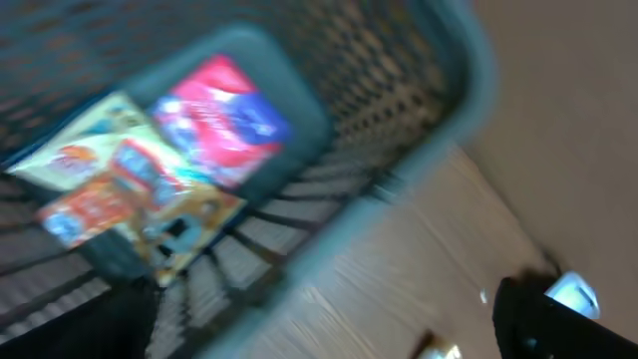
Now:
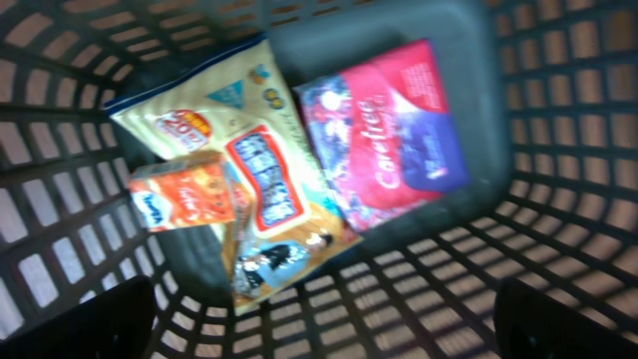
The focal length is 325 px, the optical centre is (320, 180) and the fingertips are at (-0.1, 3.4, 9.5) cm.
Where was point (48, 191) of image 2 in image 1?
out of view
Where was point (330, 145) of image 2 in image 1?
[179, 135]
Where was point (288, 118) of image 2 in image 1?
[146, 128]
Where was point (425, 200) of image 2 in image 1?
[269, 152]
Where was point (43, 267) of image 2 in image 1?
out of view
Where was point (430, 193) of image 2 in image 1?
[269, 145]
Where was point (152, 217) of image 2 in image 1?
[68, 235]
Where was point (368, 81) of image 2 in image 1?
[192, 88]
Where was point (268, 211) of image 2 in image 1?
[157, 197]
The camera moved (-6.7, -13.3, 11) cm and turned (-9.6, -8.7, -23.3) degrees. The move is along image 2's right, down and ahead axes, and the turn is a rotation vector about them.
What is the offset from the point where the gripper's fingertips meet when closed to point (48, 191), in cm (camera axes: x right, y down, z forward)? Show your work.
Same point in image 1: out of view, so can't triangulate
Depth by eye ≈ 18.1 cm
Right of the camera ≈ -15.4 cm
Down from the camera ≈ 0.6 cm
Offset = (right, down, depth) − fingertips = (-15.4, 0.6, 18.1) − (-0.1, 3.4, 9.5) = (-15.3, -2.8, 8.6) cm
If I closed now, would that point be between the fingertips? no
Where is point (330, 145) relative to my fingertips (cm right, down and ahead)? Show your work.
Same point in image 1: (179, 135)
Lens distortion: small
With the camera's turn undone = (179, 135) rotated by (9.6, 8.7, 23.3) degrees = (267, 39)
Shift in y = 39 − 145 = -106 px
Pixels from centre = 39 − 180 = -141 px
Depth = (focal length × move down − pixels from centre × move ahead) / shift = (325 × (-13.3) − (-141) × 11) / (-106) = (-4322.5 − (-1551)) / (-106) = -2771.5 / (-106) = 26.1 cm
Right of the camera = (x − centre x) × depth / focal length = (330 − 320) × 26.1 / 325 = 0.8 cm
Down from the camera = (y − centre y) × depth / focal length = (145 − 180) × 26.1 / 325 = -2.8 cm
Offset = (right, down, depth) − fingertips = (0.8, -2.8, 26.1) − (-0.1, 3.4, 9.5) = (0.9, -6.2, 16.6) cm
If I closed now, would that point be between the fingertips? no
